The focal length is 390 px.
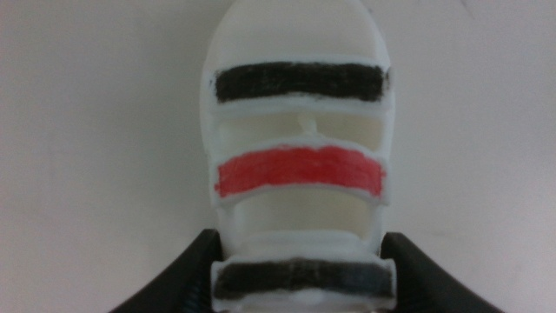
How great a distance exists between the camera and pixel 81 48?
0.130 meters

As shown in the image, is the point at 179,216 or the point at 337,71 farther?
the point at 179,216

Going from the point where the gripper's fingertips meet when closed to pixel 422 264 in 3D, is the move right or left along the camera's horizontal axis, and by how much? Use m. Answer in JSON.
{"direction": "right", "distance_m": 0.028}

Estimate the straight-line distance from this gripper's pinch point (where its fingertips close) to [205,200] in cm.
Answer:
4.1

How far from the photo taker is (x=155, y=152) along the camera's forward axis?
0.445 ft

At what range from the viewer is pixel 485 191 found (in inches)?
5.07

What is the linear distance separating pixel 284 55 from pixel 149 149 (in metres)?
0.067

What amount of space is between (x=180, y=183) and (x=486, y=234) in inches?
4.15

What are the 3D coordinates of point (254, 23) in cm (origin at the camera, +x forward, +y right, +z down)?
(9.6, -0.6, -3.2)

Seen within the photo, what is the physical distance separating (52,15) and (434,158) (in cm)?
13.2

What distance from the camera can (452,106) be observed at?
0.124 meters

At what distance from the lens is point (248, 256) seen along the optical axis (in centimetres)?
8.7

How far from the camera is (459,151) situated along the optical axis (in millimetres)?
127

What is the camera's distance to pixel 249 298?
8.3cm

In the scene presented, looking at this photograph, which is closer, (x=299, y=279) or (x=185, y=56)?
(x=299, y=279)

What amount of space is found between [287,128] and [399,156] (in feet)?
0.174

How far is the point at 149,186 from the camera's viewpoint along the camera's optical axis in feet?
0.455

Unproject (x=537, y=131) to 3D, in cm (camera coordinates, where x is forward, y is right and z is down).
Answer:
(12.3, 8.1, -0.7)

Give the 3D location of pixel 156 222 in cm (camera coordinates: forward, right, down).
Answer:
(14.1, -4.3, 2.4)

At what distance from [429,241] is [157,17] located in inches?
4.57

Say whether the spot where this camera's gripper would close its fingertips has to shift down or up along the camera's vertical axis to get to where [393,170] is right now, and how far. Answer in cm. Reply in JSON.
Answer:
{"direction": "up", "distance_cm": 2.7}

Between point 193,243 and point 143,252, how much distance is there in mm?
49

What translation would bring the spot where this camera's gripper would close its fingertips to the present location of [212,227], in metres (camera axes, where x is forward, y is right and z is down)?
(0.022, -0.030, -0.006)

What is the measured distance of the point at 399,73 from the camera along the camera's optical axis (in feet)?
0.404
